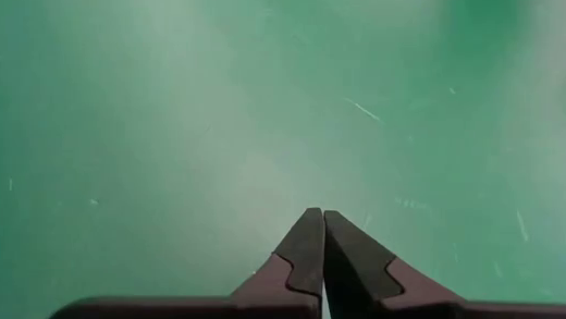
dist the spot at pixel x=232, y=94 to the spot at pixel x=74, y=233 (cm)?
9.9 cm
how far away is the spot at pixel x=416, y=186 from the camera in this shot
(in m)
0.184 m
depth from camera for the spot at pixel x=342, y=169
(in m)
0.182 m
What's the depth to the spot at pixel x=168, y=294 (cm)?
14.8 cm
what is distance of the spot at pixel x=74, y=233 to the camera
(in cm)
15.2 cm
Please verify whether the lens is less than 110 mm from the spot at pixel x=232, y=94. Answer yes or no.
no
